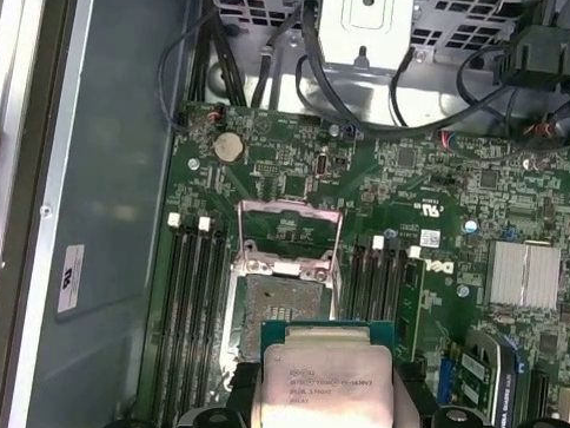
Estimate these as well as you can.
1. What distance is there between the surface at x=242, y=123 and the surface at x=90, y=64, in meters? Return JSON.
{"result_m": 0.146}
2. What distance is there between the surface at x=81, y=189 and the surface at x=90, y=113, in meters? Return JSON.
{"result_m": 0.034}
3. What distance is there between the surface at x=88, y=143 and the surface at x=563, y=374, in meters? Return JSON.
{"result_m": 0.323}
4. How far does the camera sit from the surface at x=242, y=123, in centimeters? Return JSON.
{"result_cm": 32.7}
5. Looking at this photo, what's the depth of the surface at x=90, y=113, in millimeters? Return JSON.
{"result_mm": 197}
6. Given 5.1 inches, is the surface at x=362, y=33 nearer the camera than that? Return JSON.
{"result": false}
